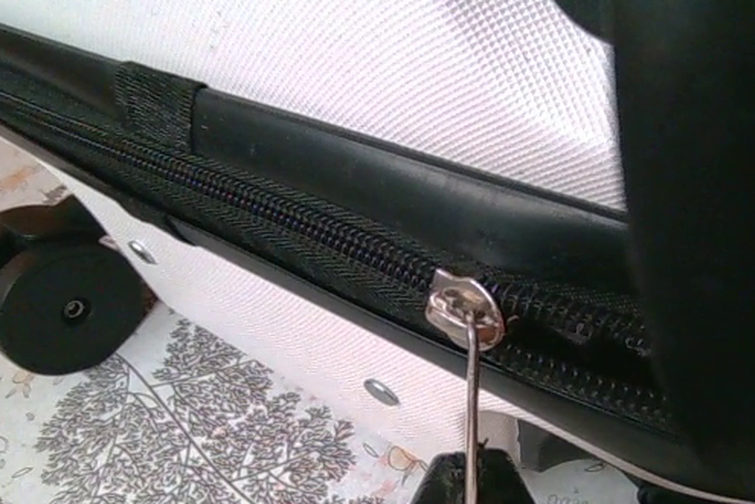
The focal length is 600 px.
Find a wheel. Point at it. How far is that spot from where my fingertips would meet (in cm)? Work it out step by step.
Where the fingertips would meet: pixel (460, 482), depth ≈ 9.6 cm
Wheel: pixel (64, 304), depth ≈ 23.6 cm
Ahead = object depth − fingertip depth = 23.6 − 9.6 = 14.0 cm
Right of the fingertips ≈ -15.6 cm
Down from the fingertips ≈ -2.4 cm
Straight-line distance = √(ahead² + right² + down²) = √(14.0² + (-15.6)² + (-2.4)²) = 21.1 cm
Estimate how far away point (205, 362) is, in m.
0.249
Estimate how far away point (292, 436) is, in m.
0.223
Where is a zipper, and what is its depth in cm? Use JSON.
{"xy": [575, 319], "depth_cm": 8.4}
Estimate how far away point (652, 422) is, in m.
0.082
